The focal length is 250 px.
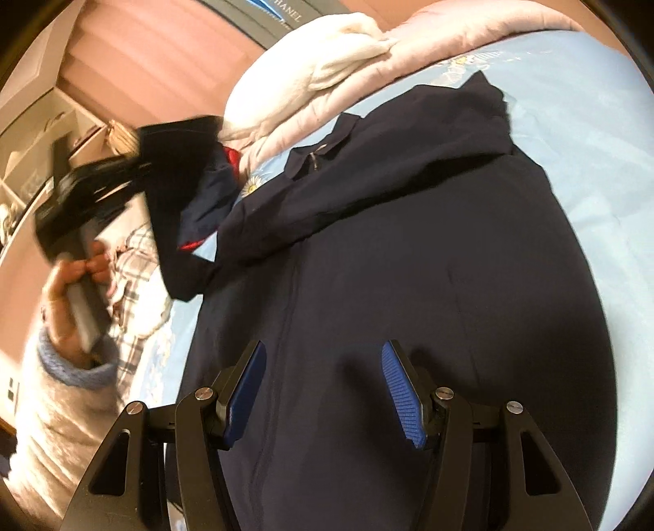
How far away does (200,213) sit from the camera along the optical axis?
63.5 cm

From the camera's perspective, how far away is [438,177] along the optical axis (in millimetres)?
193

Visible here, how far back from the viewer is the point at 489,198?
149 mm

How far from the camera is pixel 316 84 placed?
1.471ft

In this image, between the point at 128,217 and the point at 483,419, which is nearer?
the point at 483,419

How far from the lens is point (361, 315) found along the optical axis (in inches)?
7.27

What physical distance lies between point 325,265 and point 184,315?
0.447 meters

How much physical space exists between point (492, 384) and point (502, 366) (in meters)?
0.011

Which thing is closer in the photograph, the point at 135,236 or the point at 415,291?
the point at 415,291

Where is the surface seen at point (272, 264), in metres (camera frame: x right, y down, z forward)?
(-0.067, -0.020, 0.313)

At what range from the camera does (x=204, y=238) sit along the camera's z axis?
27.05 inches

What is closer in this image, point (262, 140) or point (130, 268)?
point (262, 140)

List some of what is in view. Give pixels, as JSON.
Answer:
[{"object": "grey panel", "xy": [261, 12]}, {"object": "sleeve", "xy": [179, 244]}]

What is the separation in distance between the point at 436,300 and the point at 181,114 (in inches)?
62.62

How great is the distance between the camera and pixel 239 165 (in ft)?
2.203

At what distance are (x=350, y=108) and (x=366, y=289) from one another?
0.481 m

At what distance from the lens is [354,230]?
0.786 ft

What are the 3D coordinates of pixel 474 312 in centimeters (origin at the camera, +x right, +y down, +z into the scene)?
(8.7, 1.9, 12.8)
